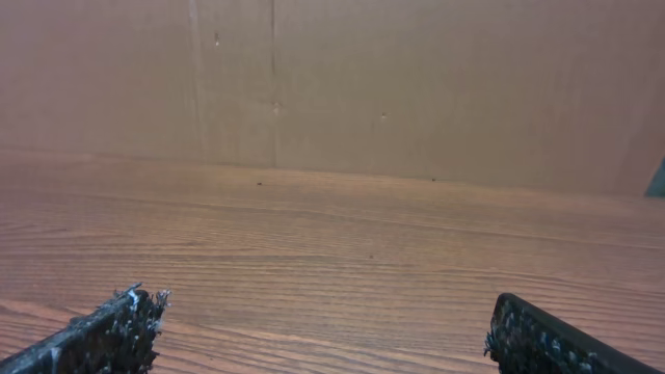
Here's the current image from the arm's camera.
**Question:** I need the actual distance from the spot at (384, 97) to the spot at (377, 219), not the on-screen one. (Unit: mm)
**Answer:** About 218 mm.

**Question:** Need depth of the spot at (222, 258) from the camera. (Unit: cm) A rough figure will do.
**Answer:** About 40 cm.

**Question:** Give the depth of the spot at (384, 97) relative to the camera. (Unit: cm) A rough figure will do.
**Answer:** About 57 cm.

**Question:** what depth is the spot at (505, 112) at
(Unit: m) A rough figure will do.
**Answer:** About 0.56 m.

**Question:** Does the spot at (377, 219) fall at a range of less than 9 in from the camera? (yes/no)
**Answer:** No.

